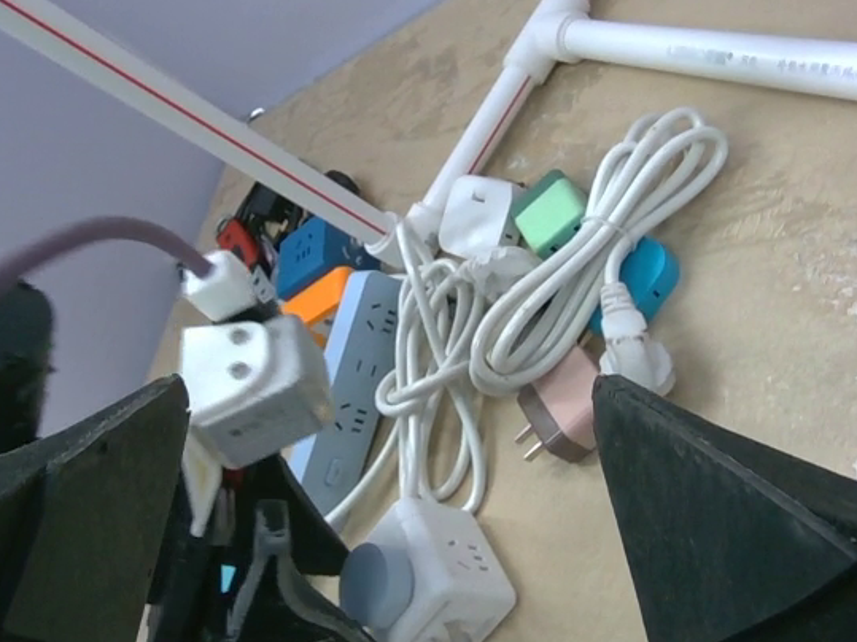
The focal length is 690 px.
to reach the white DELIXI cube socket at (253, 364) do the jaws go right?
No
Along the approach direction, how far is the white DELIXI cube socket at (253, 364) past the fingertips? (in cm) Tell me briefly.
5.0 cm ahead.
